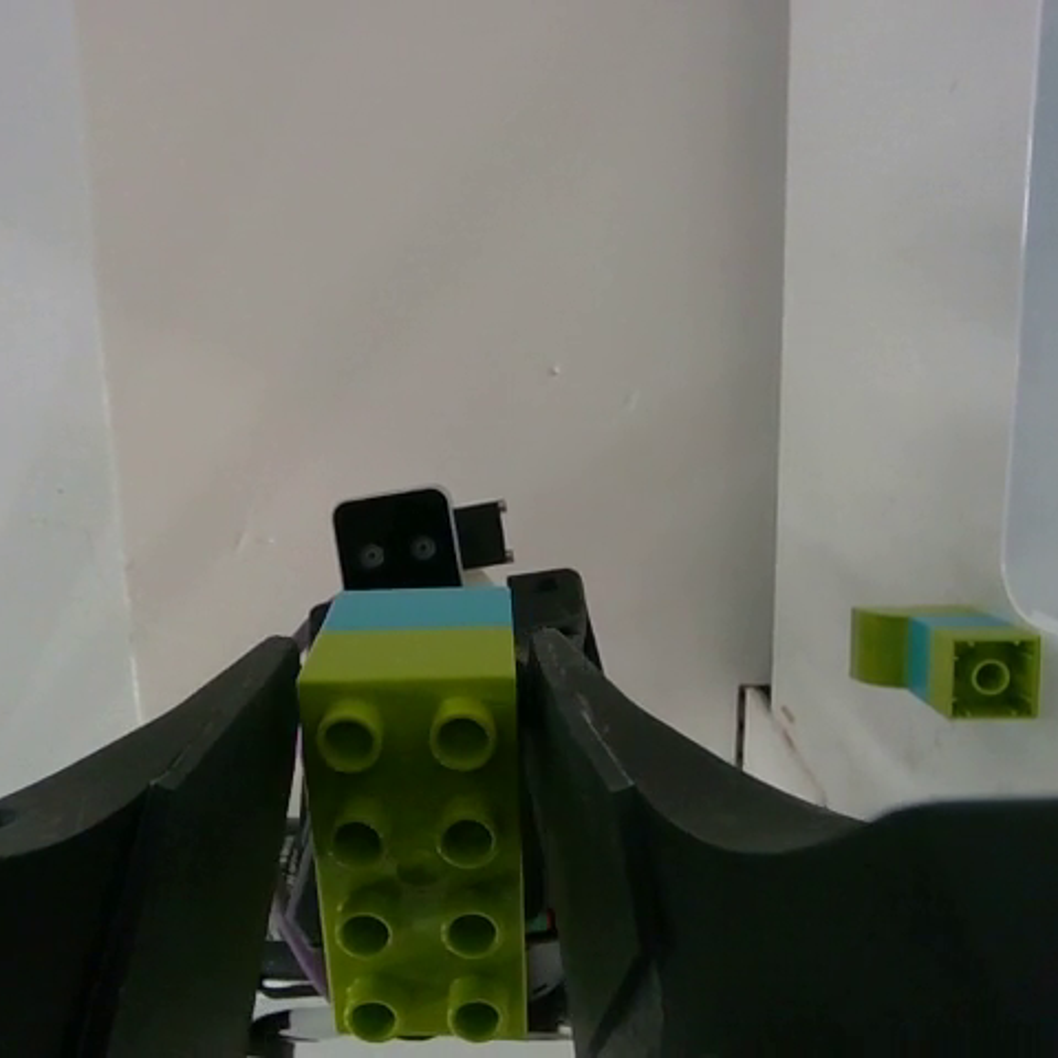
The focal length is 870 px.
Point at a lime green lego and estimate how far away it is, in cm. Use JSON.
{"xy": [408, 717], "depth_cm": 12.6}
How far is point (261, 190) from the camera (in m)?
0.697
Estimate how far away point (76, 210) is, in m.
0.733
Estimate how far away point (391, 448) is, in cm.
73.4
